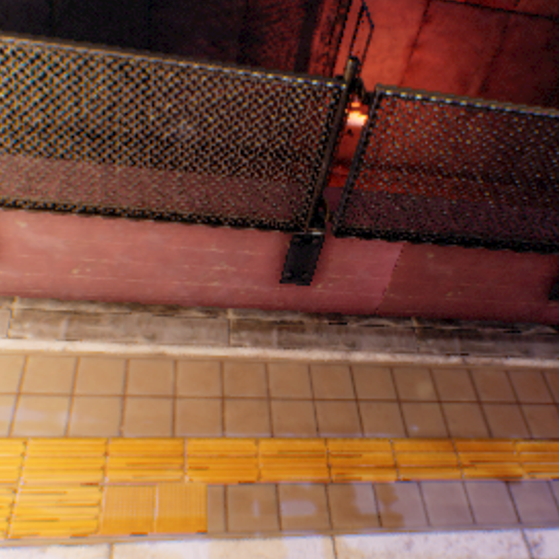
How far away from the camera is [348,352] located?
537cm

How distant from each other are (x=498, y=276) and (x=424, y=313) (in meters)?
0.71

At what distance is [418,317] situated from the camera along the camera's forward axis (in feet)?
18.8

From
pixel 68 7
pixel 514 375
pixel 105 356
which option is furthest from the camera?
pixel 68 7

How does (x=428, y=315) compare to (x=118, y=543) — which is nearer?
(x=118, y=543)

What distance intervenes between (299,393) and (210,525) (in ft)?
3.98

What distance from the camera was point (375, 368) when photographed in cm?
530

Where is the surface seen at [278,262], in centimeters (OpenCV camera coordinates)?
(1, -13, 508)

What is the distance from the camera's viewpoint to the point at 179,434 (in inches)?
181

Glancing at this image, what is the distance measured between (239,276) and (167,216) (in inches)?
36.2

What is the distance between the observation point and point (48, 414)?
4548 millimetres

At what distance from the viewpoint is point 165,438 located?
4560mm

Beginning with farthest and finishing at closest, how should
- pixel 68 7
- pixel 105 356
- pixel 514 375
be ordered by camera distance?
pixel 68 7 → pixel 514 375 → pixel 105 356

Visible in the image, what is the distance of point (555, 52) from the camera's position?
15623 millimetres

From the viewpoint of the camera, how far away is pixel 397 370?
5326 millimetres

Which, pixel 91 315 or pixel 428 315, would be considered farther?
pixel 428 315

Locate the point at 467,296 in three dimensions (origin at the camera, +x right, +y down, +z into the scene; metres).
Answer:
(1.64, 0.15, 5.58)

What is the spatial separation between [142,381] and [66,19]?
11870mm

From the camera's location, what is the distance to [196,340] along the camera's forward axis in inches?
204

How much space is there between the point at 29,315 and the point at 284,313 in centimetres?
196

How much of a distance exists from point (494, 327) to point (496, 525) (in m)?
1.87

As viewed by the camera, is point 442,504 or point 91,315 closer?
point 442,504

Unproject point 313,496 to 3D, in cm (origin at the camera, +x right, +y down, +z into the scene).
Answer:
(24, 147, 444)
